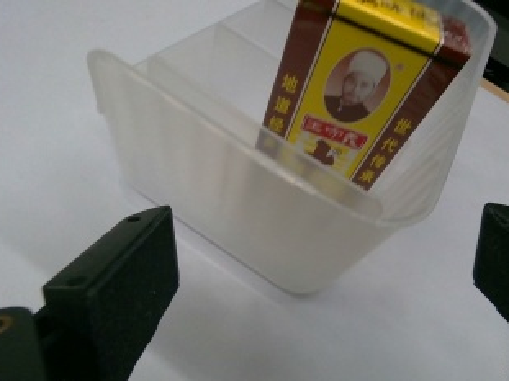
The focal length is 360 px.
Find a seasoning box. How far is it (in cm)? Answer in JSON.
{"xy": [377, 54], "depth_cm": 12.3}
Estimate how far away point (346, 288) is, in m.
0.200
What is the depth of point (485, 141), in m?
0.331
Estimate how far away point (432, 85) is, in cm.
12.9
